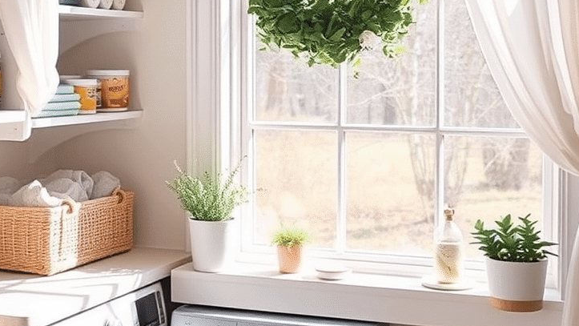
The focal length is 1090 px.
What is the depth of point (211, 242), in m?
2.99
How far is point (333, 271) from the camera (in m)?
2.92
